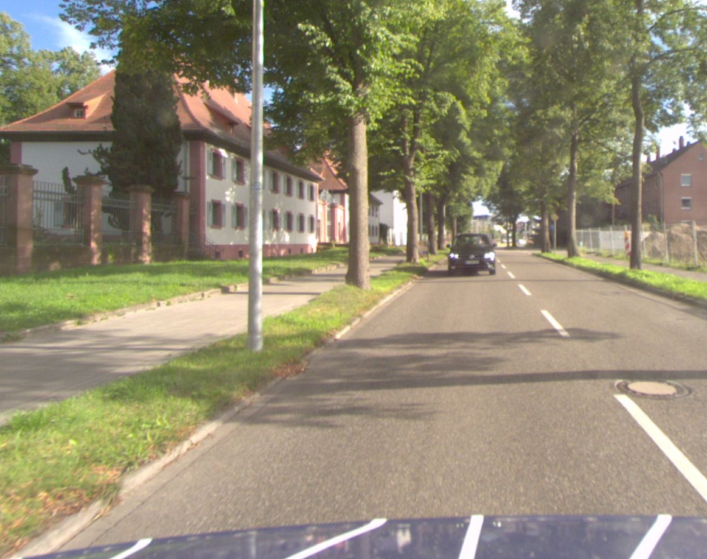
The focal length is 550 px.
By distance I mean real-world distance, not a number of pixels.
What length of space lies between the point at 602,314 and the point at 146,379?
8.20 metres

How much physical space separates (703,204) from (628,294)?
54907 millimetres

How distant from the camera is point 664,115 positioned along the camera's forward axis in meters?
18.8

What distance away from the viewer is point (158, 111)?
29893mm

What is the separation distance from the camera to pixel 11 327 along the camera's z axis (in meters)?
9.74

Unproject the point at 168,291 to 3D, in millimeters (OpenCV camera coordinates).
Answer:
(-4043, 221, 14252)

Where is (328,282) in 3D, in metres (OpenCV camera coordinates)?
(-0.60, 0.07, 19.05)

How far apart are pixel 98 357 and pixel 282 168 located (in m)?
37.7

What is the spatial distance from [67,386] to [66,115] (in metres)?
32.9

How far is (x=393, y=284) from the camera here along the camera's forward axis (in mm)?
17258

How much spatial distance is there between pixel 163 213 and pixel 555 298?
925 inches

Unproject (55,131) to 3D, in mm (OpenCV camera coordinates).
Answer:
(-15525, -8166, 34140)

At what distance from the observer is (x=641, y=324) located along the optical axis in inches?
370

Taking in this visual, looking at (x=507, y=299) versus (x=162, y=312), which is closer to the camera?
(x=162, y=312)

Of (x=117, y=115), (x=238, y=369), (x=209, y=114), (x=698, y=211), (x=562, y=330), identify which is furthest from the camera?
(x=698, y=211)

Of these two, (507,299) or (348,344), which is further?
(507,299)

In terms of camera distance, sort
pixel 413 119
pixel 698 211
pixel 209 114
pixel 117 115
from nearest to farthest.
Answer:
pixel 413 119, pixel 117 115, pixel 209 114, pixel 698 211

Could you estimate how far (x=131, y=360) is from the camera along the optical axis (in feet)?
26.5

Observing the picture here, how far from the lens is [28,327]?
962cm

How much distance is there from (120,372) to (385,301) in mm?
7368

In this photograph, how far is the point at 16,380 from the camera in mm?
7166

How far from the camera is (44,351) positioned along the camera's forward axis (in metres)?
8.78

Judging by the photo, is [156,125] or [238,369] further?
[156,125]
